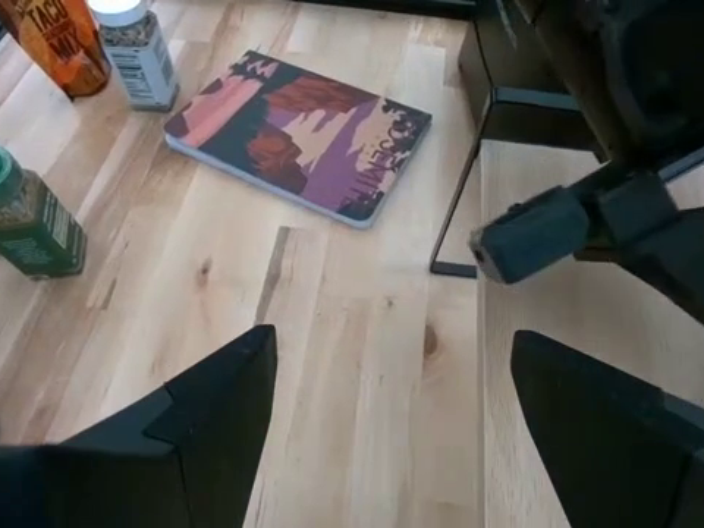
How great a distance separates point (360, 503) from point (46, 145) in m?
0.427

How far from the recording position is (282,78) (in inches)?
19.55

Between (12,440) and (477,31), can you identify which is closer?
(12,440)

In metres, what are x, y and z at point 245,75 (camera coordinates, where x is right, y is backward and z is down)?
(-0.111, -0.495, -0.197)

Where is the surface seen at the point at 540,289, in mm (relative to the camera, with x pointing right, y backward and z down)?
(88, -221, 12)

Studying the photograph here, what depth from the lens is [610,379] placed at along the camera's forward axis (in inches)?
3.10

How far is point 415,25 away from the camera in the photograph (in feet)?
1.836

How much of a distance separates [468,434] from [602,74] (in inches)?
9.72

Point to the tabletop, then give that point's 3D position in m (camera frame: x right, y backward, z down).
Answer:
(320, 323), at (-0.024, -0.367, 0.046)

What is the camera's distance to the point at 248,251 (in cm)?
39.8

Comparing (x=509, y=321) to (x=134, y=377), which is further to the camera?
(x=134, y=377)

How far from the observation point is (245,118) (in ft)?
1.515

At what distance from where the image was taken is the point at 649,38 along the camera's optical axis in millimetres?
149

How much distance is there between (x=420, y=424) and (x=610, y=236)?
0.699 feet

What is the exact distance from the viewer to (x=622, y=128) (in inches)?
6.47

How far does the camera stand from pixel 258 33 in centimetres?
54.5

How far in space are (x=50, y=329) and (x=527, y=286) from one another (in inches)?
13.51

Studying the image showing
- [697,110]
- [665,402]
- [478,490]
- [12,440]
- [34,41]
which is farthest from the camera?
[34,41]
